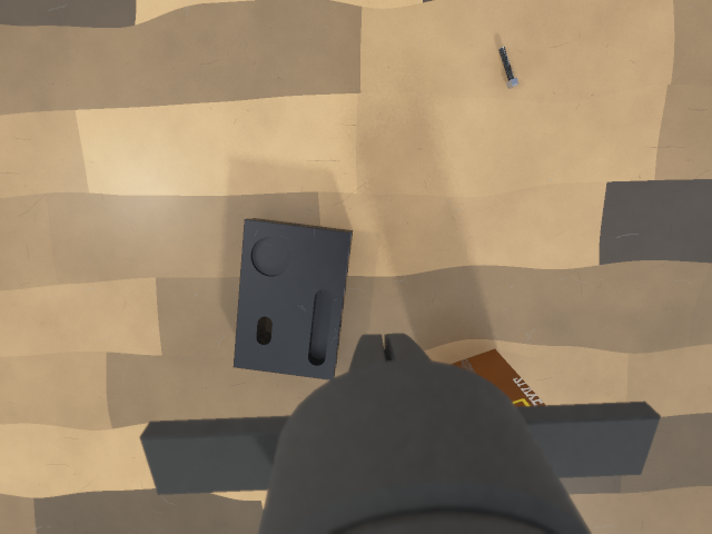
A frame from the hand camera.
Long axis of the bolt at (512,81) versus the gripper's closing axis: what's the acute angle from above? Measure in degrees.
71
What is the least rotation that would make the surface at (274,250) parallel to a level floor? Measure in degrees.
0
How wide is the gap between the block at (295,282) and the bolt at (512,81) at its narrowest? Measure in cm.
12.9
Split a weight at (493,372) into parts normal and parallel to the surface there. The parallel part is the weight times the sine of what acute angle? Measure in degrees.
90
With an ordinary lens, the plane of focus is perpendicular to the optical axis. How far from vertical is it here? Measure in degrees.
81
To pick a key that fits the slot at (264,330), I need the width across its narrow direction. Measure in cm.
1.0
